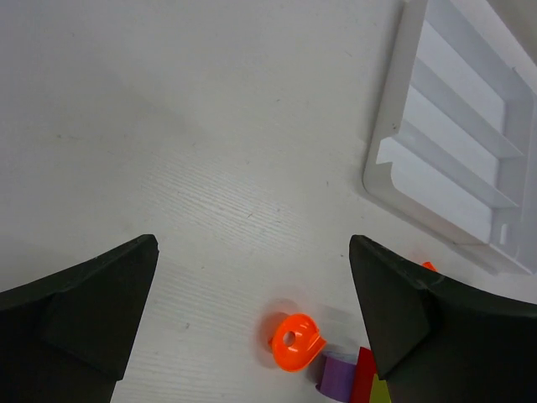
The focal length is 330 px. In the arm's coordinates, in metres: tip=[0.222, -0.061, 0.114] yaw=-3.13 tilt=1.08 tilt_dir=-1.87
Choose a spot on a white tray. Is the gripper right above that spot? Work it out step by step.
White tray: at (451, 159)
Where the gripper would land: (187, 242)
Error right in the picture ≈ 0.307 m
Error up in the picture ≈ 0.095 m
Picture right, in the arm's axes = (cos(yaw), sin(yaw)) = (cos(-3.13), sin(-3.13)) = (-1.000, -0.012)
Picture up, in the arm's axes = (-sin(yaw), cos(yaw)) = (0.012, -1.000)
Move = error right · picture right + error up · picture up = 0.307 · (-1.000, -0.012) + 0.095 · (0.012, -1.000) = (-0.306, -0.099) m
New position = tip + move = (0.222, -0.061) + (-0.306, -0.099) = (-0.084, -0.160) m
Length of the move = √((-0.306)² + (-0.099)²) = 0.322 m
Lined up (within 0.02 m)? 0.322 ≥ 0.02, so no
